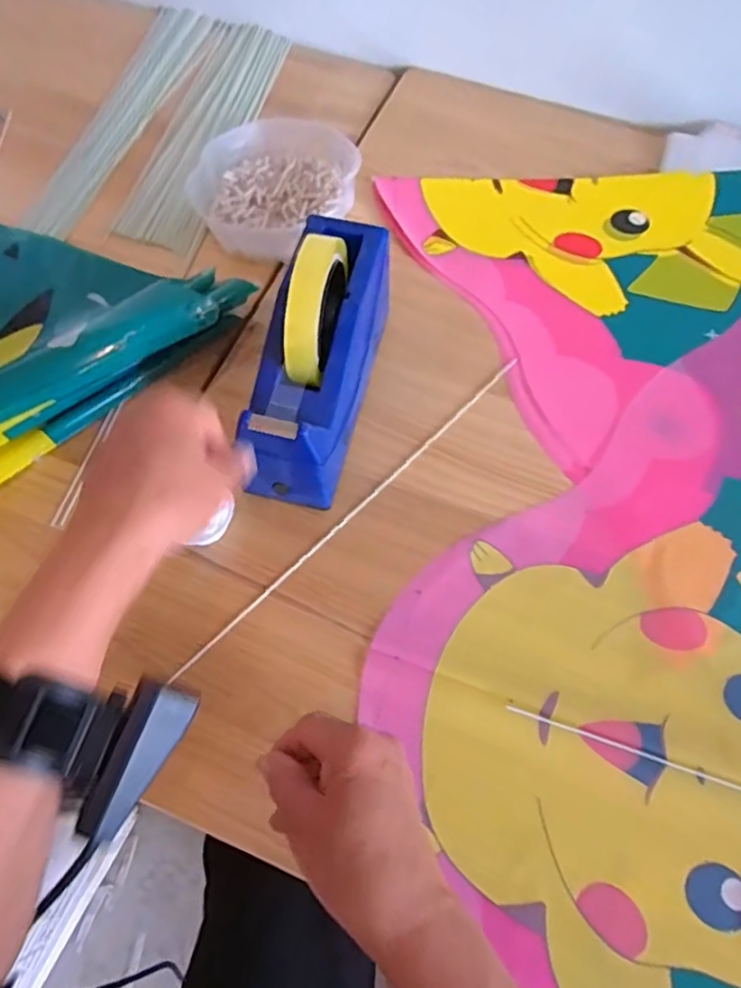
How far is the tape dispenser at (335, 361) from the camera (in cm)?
44.2
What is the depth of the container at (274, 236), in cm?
59.2
